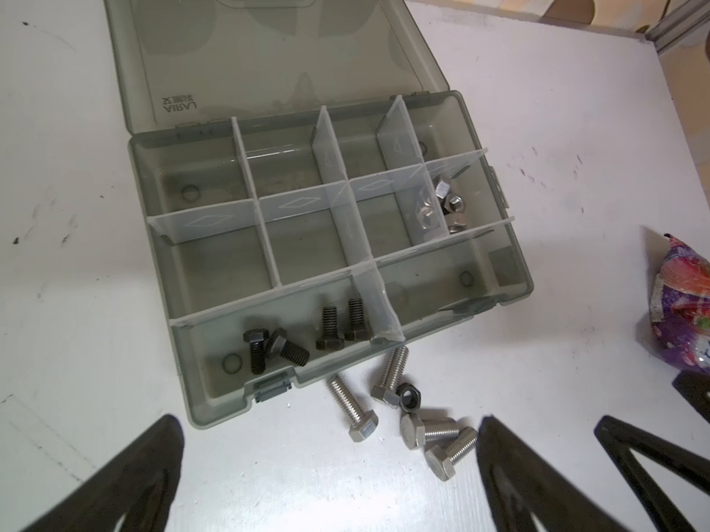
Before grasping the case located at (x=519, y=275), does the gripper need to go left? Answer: no
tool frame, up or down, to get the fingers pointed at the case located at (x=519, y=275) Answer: down
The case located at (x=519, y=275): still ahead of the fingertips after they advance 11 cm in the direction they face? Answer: yes
